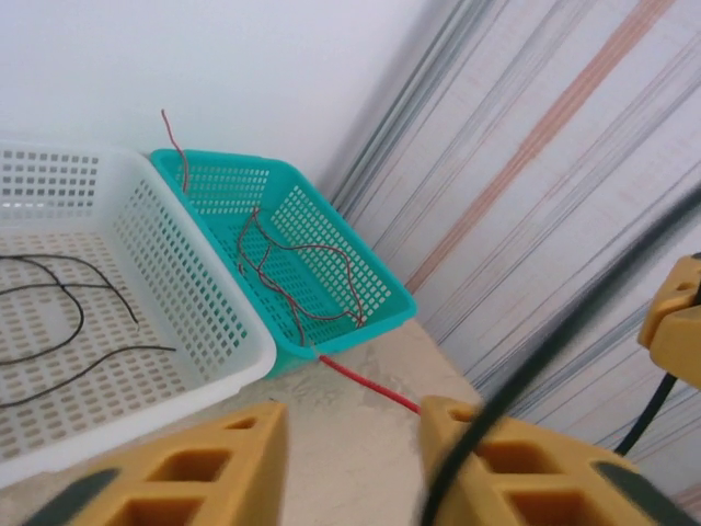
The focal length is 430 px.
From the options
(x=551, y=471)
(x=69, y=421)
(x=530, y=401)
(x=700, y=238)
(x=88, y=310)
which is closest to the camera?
(x=551, y=471)

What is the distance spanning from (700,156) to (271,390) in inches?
25.44

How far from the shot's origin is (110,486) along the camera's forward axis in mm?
60

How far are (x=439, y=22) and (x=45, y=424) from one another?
2.694 ft

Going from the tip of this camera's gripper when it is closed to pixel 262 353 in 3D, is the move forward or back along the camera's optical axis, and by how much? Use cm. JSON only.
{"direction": "forward", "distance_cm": 31.0}

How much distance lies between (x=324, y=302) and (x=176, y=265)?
0.837 feet

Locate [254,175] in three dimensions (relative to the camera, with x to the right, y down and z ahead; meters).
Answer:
(-0.149, -0.137, 0.694)

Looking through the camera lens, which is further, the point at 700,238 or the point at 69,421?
the point at 700,238

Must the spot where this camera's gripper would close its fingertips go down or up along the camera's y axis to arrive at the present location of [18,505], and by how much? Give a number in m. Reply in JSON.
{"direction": "down", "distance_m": 0.146}

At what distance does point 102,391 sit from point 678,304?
17.17 inches

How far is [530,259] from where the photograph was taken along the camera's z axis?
722 millimetres

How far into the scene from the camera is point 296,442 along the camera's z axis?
1.548ft

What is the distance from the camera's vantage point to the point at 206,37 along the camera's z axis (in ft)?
1.857

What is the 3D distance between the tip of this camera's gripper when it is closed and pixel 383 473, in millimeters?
466

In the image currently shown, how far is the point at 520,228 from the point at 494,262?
0.245 feet

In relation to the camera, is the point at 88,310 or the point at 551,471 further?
the point at 88,310

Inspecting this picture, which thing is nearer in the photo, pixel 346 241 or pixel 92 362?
pixel 92 362

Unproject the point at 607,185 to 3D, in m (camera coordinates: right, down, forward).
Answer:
(0.398, -0.113, 0.644)

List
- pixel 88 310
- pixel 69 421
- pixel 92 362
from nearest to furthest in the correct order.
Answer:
pixel 69 421 < pixel 92 362 < pixel 88 310

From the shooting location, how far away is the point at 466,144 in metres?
0.774

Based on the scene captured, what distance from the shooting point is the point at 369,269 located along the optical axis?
64.9 centimetres

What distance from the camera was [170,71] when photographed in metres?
0.571

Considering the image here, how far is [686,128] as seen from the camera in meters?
0.580

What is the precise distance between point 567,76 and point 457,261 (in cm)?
35.2

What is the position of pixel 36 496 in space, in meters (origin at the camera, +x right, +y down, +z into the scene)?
(-0.234, 0.179, 0.320)

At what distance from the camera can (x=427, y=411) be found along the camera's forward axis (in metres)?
0.083

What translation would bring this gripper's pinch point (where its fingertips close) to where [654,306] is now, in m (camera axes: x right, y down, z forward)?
(0.092, -0.020, 0.034)
